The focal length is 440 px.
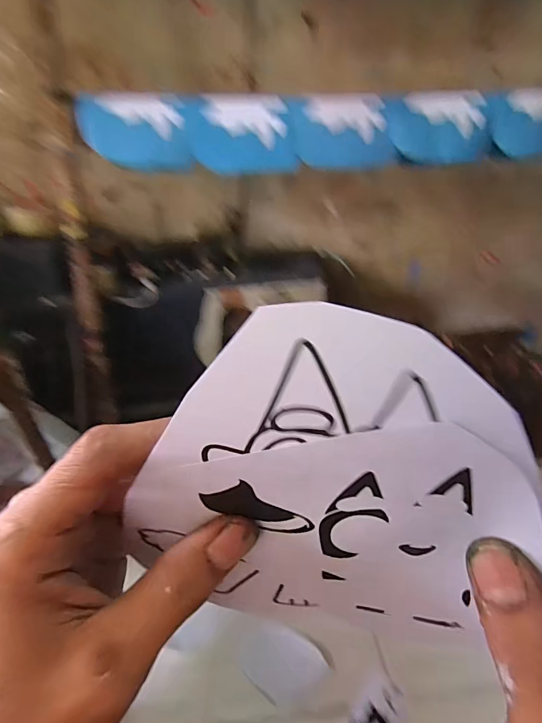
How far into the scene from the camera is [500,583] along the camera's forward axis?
140mm

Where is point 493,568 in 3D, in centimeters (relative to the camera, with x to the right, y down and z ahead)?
(7.2, 6.7, 14.2)

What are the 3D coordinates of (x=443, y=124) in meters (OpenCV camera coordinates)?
(0.311, -0.427, 0.795)

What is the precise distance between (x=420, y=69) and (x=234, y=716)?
1.29m

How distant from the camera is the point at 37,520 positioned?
132mm

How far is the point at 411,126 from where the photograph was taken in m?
0.80

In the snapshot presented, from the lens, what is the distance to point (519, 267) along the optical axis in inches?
50.29

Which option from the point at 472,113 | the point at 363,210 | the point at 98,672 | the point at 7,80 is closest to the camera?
the point at 98,672

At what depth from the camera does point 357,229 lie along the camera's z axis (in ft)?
3.91

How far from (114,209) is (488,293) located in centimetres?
104.2

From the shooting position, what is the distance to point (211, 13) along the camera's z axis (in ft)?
2.96

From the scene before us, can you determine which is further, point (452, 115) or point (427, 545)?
point (452, 115)

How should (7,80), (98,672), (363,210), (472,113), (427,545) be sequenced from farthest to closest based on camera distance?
(363,210) > (7,80) > (472,113) > (427,545) > (98,672)

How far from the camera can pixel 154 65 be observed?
943 mm

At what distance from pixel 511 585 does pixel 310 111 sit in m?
0.81

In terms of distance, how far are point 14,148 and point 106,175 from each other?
0.21 metres

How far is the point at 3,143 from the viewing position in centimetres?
101.2

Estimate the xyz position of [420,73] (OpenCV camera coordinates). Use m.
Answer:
(0.339, -0.650, 0.996)

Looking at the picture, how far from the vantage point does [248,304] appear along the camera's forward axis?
2.943 ft

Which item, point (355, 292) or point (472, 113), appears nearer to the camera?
point (472, 113)

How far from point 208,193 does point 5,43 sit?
48.9 cm

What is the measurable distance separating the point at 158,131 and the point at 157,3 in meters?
0.34
